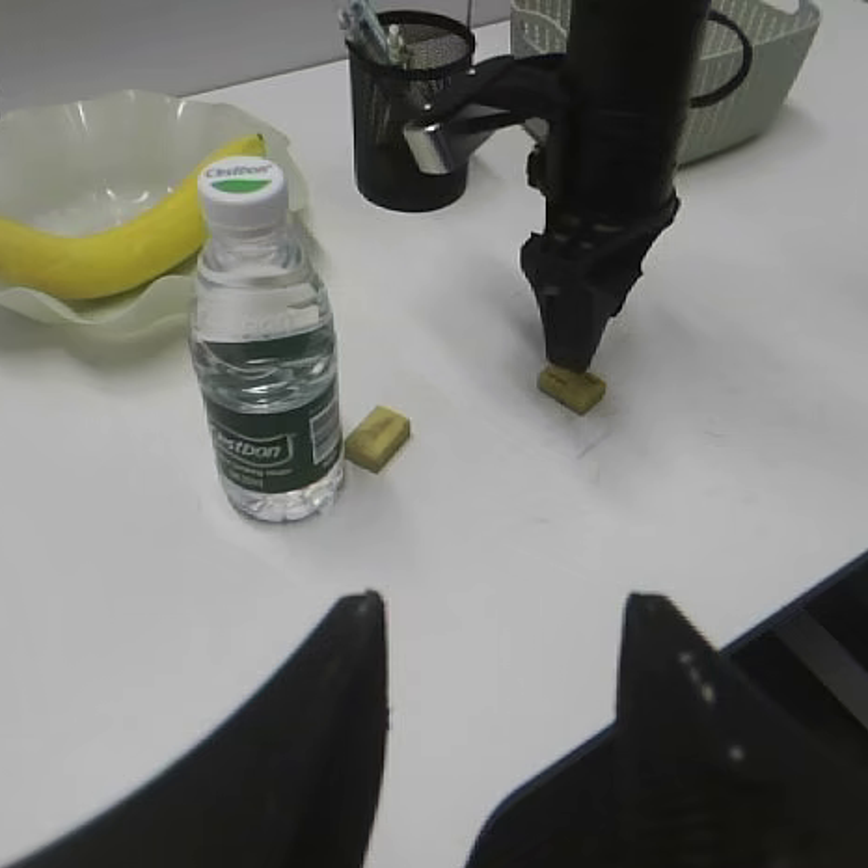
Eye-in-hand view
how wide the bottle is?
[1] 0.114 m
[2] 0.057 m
[2] 0.057 m
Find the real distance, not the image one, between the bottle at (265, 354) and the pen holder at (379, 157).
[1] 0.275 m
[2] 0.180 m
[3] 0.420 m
[1] 0.275 m
